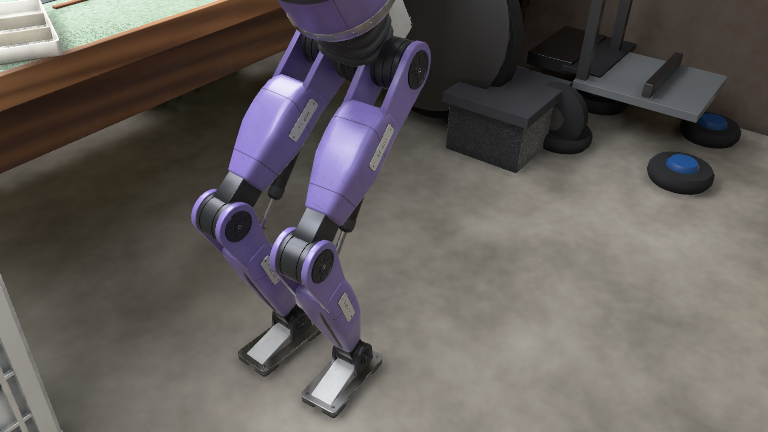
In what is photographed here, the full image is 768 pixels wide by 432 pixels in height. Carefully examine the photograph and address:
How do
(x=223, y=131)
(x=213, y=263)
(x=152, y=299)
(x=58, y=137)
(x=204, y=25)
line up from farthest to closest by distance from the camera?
(x=223, y=131)
(x=213, y=263)
(x=152, y=299)
(x=204, y=25)
(x=58, y=137)

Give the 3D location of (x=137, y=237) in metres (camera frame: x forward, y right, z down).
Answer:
(2.047, -0.738, 0.064)

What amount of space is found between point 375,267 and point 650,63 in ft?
4.674

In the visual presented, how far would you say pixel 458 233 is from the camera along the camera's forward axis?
6.912ft

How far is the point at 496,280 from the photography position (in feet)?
6.332

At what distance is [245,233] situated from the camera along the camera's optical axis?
4.476 feet

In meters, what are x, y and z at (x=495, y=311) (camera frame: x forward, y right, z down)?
(1.826, 0.298, 0.255)

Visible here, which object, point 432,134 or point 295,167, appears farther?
point 432,134

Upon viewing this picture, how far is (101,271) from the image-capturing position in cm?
191.6

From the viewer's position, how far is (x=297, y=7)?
1.146 meters

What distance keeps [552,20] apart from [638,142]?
721mm

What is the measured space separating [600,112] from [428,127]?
71.9 centimetres

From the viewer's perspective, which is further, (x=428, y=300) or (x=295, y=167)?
(x=295, y=167)

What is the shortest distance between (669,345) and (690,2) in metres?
1.519

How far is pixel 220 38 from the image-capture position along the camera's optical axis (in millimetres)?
1609

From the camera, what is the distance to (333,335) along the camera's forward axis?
144.1 centimetres

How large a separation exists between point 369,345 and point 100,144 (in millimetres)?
1463

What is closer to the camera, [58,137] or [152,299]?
[58,137]

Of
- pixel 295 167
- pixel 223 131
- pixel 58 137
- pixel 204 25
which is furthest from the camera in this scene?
pixel 223 131

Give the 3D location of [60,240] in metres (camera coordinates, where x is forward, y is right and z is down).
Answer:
(2.026, -0.958, 0.073)

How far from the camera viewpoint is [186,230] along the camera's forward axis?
2082 mm

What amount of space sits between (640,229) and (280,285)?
121.7cm

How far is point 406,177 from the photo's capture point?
2364mm
